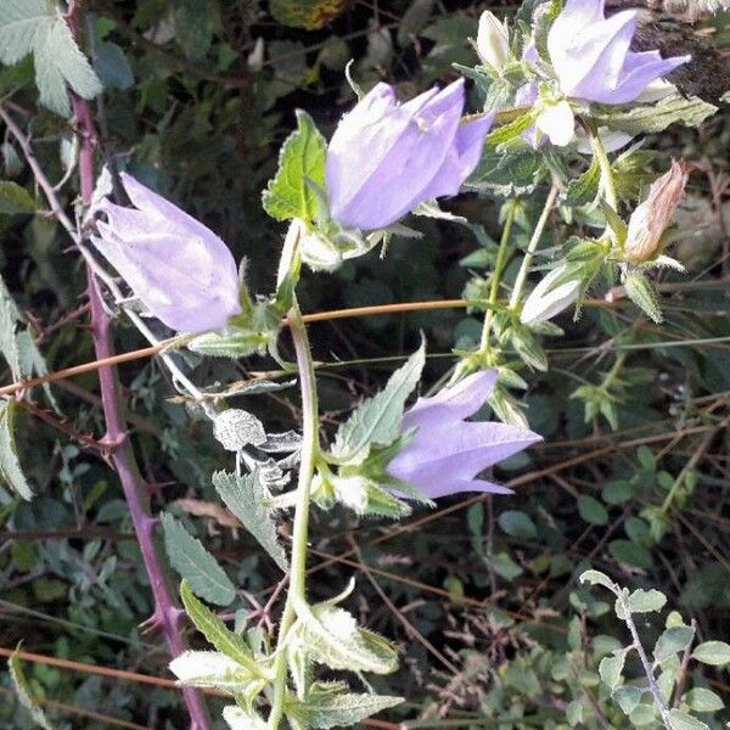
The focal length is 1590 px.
- Distance of the dried brown bud at pixel (x=655, y=214) from the lens?
- 36.7 centimeters
- The serrated green leaf at pixel (x=656, y=116) and the bell-shaped flower at pixel (x=400, y=155): distance?
- 11.1 centimeters
- Say which is more distant from the camera: the serrated green leaf at pixel (x=656, y=116) or the small green leaflet at pixel (x=378, y=414).
- The serrated green leaf
- Tell me the distance from the camera to the bell-shaped flower at pixel (x=400, y=155).
- 32.6 centimeters
